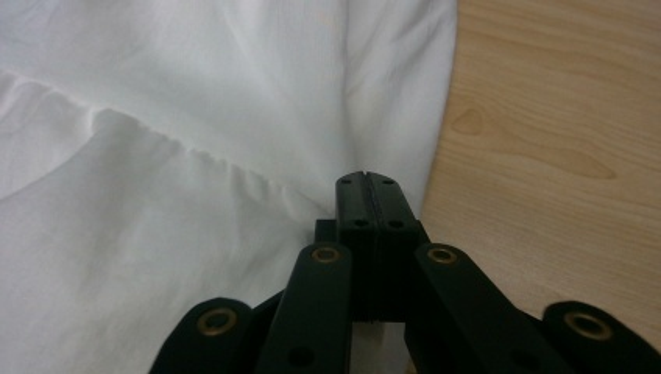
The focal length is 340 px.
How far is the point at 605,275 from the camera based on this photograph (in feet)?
0.37

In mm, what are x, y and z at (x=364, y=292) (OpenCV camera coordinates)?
(8, 25, 80)

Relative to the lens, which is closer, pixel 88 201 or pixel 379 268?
pixel 379 268

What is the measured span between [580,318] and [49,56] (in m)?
0.21

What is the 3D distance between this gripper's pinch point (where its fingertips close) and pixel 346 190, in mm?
20

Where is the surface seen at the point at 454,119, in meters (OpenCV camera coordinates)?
(0.052, -0.028, 0.141)

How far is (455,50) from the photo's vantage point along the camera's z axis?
0.16 metres

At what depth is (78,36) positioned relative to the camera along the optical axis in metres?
0.16

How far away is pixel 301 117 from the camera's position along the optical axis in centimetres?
12.4

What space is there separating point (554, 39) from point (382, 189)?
0.14m

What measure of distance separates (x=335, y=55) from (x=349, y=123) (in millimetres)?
35

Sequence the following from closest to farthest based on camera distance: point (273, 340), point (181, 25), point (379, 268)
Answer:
point (273, 340), point (379, 268), point (181, 25)

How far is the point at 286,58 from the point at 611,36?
16.2 cm

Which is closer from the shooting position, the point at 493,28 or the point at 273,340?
the point at 273,340

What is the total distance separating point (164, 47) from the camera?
14.9 centimetres

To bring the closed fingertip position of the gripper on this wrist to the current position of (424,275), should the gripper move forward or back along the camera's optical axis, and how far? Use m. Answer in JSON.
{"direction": "back", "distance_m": 0.045}

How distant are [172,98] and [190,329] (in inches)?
4.30

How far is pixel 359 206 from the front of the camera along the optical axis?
8.7cm

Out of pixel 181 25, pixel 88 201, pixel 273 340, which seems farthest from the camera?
pixel 181 25

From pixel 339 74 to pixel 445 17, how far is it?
7.4 centimetres

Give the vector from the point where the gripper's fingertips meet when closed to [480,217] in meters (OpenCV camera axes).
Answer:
(0.045, 0.004, 0.009)

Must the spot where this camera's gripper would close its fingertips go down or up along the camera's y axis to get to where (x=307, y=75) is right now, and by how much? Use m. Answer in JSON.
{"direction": "up", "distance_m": 0.050}

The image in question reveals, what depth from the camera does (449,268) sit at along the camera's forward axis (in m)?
0.07

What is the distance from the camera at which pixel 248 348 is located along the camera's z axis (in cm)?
5.6

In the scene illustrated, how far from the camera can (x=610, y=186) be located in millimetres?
129

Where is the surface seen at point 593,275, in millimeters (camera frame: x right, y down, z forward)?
(89, 30, 113)
